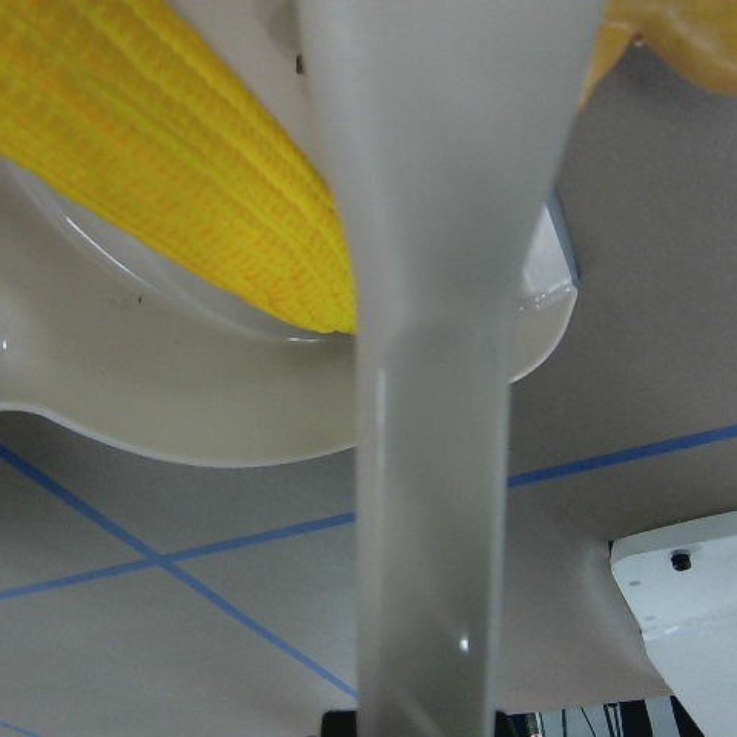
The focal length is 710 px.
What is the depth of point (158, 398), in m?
0.25
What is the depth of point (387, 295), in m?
0.10
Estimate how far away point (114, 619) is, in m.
0.53
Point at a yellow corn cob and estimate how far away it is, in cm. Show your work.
Pixel: (102, 95)
Edge pixels: (84, 205), (192, 32)
Apparent span = √((192 − 84)² + (205 − 32)²) = 204 px
Physical span ≈ 4.9 cm
Depth = focal length × physical span / apparent span = 710 × 4.9 / 204 = 17.1 cm
